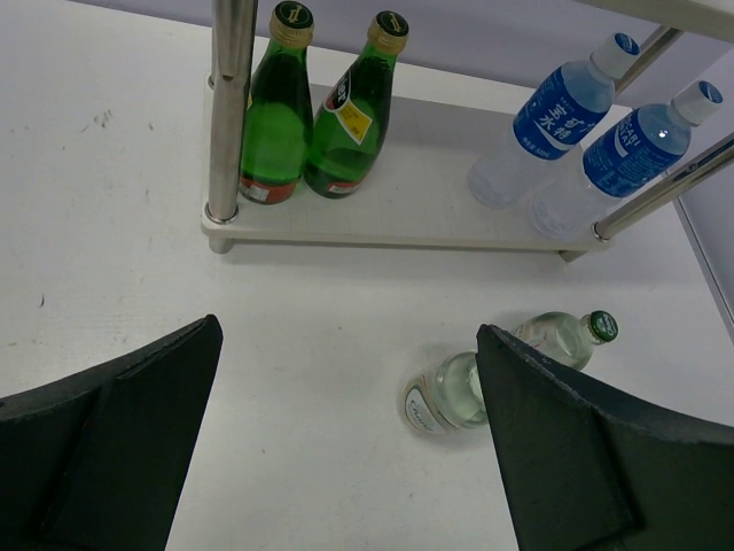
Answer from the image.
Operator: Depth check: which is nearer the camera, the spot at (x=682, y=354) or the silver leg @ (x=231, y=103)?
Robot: The silver leg @ (x=231, y=103) is closer.
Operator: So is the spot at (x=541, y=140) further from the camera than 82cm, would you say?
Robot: No
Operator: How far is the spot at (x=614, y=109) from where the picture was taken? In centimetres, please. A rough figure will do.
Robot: Somewhere near 81cm.
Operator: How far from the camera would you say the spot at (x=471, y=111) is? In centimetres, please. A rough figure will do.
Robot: Around 58cm.
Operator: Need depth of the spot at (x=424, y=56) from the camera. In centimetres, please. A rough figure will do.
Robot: Roughly 68cm.
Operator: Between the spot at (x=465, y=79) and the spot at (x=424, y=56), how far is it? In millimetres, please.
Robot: About 75mm.
